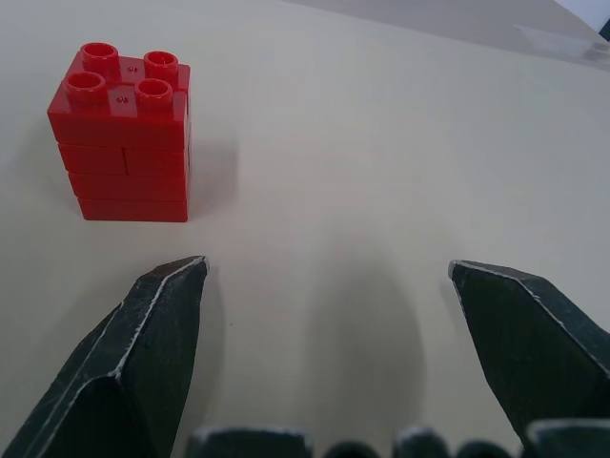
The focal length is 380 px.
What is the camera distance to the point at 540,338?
67mm

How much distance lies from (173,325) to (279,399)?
0.115 feet

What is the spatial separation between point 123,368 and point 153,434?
0.050 ft

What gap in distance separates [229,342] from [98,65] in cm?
8.1

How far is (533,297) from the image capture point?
2.72 inches

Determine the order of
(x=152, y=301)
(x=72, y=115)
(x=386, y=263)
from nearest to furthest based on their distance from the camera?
(x=152, y=301), (x=72, y=115), (x=386, y=263)

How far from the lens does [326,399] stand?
9.4 cm

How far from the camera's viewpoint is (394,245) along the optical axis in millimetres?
130

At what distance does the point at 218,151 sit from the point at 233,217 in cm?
3.2

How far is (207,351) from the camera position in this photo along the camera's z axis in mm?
96

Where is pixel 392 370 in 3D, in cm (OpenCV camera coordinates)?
(2.4, 3.8, 10.1)

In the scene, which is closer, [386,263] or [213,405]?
[213,405]

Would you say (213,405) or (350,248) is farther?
(350,248)

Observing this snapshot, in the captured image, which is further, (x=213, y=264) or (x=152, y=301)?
(x=213, y=264)

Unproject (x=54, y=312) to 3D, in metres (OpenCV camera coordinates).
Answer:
(-0.063, 0.021, 0.095)

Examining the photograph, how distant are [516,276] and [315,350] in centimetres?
5.2

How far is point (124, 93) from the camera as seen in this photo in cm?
10.0

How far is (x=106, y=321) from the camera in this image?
64 mm

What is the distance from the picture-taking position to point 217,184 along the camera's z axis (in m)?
0.133

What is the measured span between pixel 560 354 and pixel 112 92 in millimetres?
116

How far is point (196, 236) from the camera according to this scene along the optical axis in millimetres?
119

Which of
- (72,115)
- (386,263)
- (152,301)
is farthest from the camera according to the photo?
(386,263)

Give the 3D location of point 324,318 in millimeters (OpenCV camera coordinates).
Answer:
(6, 26, 108)
